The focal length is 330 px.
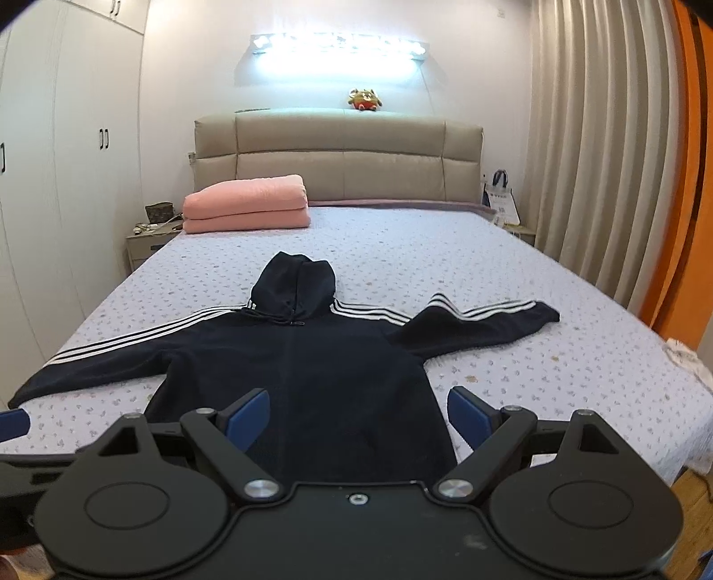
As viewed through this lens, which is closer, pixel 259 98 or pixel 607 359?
pixel 607 359

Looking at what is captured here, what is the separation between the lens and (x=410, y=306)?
0.83m

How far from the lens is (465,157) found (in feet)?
6.64

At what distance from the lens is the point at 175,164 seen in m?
1.83

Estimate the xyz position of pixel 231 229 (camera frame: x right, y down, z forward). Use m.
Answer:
(-0.589, -0.391, 1.389)

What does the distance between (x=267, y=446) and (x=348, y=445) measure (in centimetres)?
10.8

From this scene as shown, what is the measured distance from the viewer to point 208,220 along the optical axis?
134.9 centimetres

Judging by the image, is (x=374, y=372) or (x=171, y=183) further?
(x=171, y=183)

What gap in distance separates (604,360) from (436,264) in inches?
25.69

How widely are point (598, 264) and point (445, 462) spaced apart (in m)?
1.82

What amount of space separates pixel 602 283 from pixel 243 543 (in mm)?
2002

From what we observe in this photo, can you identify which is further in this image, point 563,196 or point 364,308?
point 563,196

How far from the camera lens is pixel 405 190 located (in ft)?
6.62

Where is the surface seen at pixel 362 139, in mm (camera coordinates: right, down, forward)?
(10, -1097, 1867)

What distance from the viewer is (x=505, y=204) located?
7.654 feet

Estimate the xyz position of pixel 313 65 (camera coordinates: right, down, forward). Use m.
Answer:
(-0.319, -1.660, 1.727)

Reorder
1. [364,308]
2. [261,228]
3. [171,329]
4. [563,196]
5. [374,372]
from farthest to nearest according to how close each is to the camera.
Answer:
[563,196]
[261,228]
[364,308]
[171,329]
[374,372]

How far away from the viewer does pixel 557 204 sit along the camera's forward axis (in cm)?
184.2

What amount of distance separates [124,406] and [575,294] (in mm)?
1272

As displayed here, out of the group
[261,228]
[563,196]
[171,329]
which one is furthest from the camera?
[563,196]

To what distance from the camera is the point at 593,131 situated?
1360 mm

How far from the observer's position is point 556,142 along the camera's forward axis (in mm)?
1734

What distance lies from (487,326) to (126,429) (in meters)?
0.71
